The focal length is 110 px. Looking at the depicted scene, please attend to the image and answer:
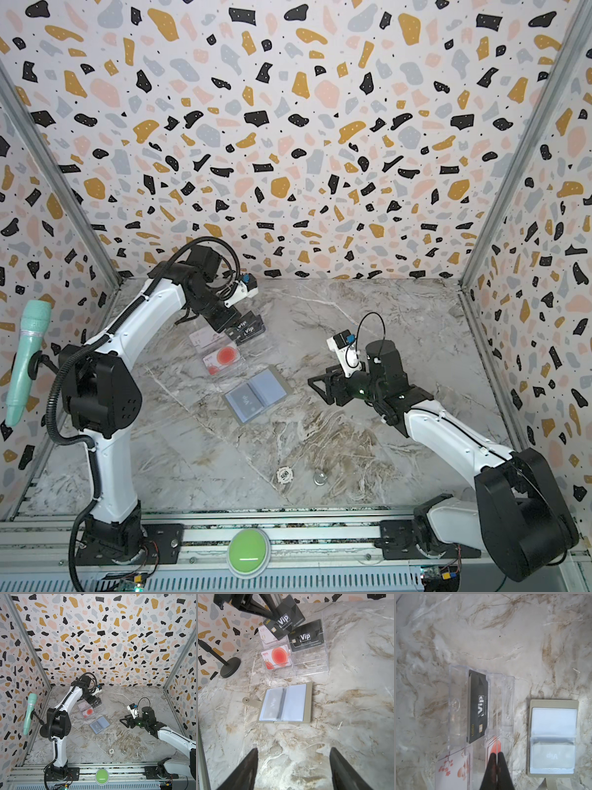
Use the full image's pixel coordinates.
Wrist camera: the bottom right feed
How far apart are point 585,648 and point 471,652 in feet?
0.82

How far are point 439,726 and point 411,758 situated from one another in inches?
3.48

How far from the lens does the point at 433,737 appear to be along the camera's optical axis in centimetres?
23.9

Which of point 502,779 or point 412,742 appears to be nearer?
point 502,779

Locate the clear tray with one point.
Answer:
[458, 696]

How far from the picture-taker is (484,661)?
24.2cm

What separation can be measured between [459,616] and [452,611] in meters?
0.02

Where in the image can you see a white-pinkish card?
[453, 765]

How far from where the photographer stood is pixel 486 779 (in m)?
0.07

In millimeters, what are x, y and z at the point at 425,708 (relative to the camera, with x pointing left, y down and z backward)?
(148, 33, -241)

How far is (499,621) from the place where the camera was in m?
0.24

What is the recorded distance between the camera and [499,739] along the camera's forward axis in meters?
0.24

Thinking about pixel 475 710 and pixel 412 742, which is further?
pixel 412 742

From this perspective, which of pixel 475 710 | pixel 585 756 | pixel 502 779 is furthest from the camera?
pixel 585 756

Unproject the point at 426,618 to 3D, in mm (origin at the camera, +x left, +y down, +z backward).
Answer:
(145, -148, -245)

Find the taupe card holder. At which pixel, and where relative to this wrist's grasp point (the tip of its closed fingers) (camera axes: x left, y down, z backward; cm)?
(553, 702), offset (-12.9, -3.2, -14.4)

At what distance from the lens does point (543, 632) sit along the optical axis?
0.24 metres

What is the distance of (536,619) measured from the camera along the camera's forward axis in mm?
244

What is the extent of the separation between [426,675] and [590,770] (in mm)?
412

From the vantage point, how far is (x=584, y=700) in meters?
0.24
